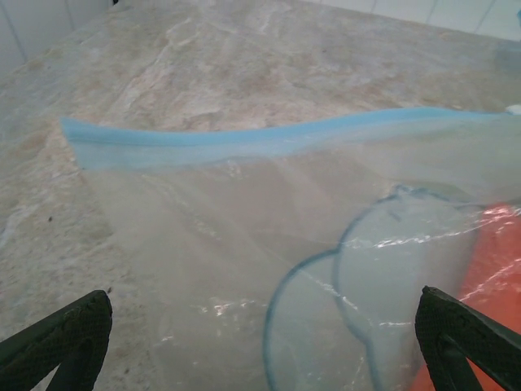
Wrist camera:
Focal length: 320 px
Project the fingertip-to-zipper @ column 269, row 138 vector onto the approach axis: how long is it?
a) 7 centimeters b) 14 centimeters

b) 14 centimeters

What about the bag @ column 228, row 269, within 3 centimeters of the jaw tips?
a) Yes b) No

b) No

